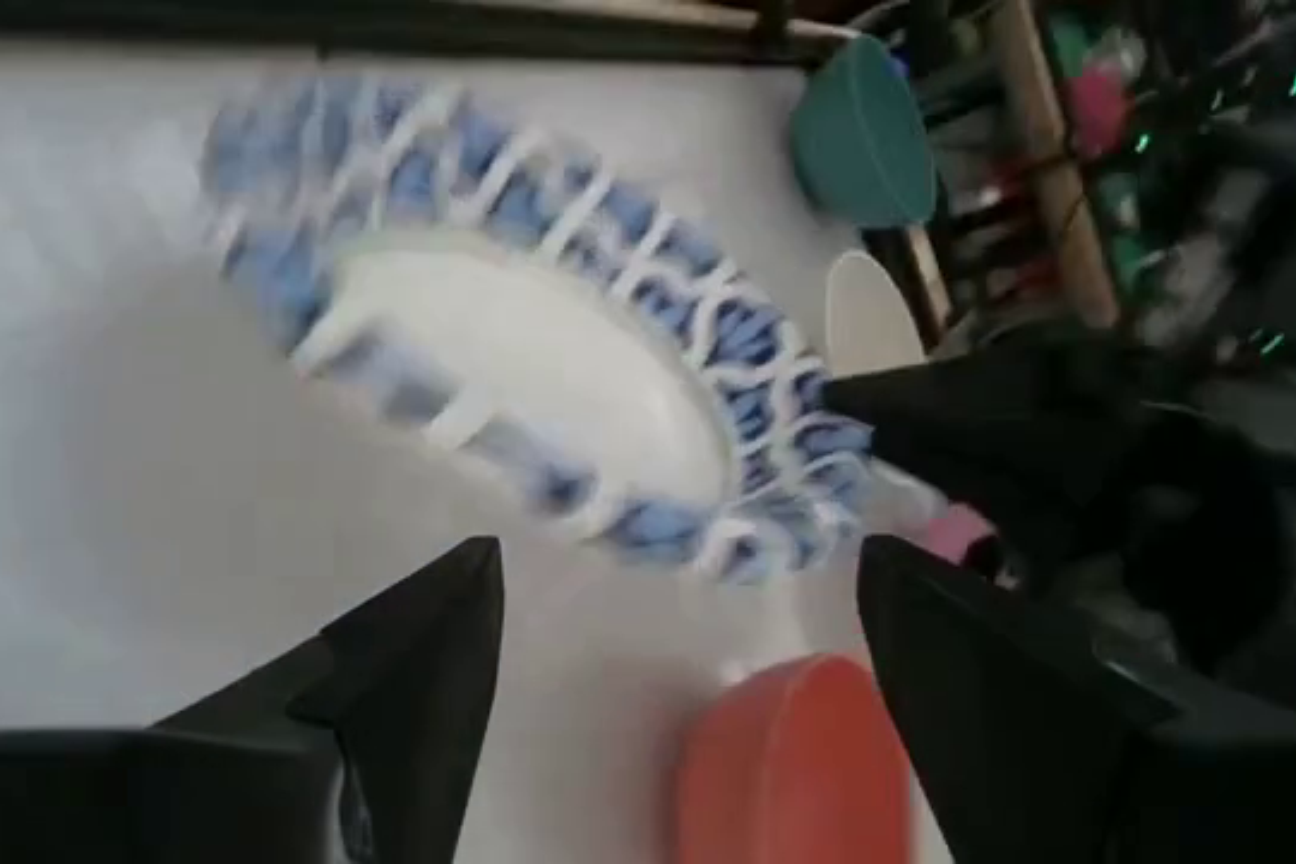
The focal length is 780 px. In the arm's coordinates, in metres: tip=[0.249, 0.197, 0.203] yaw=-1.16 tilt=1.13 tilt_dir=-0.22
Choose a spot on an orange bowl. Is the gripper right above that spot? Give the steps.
Orange bowl: pixel (764, 819)
Spot straight below the gripper: (123, 703)
Offset right in the image ~ 0.215 m
Offset up in the image ~ -0.026 m
Image right, in the arm's axes = (cos(yaw), sin(yaw)) = (cos(-1.16), sin(-1.16)) = (0.399, -0.917)
Image up, in the arm's axes = (-sin(yaw), cos(yaw)) = (0.917, 0.399)
Move = offset right * image right + offset up * image up = 0.215 * (0.399, -0.917) + (-0.026) * (0.917, 0.399) = (0.062, -0.208) m
Goal = tip + move = (0.249, 0.197) + (0.062, -0.208) = (0.311, -0.011) m
Length of the move = sqrt(0.062**2 + (-0.208)**2) = 0.217 m
Lined up (within 0.02 m)? 0.217 >= 0.02, so no
